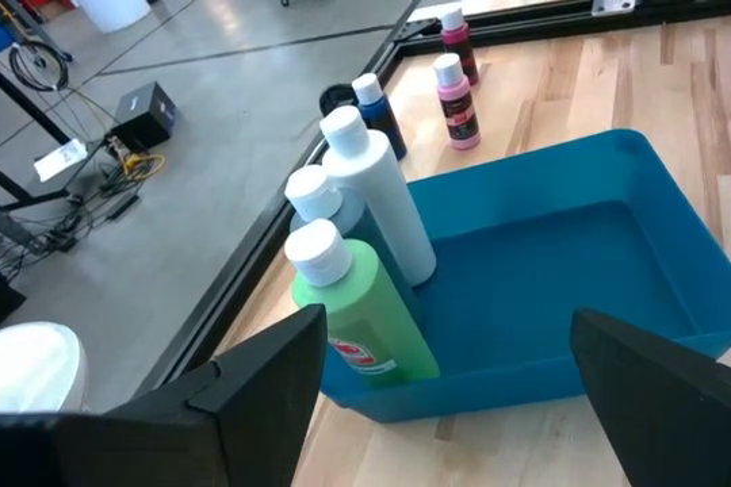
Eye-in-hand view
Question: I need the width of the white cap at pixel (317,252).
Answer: 2.5 cm.

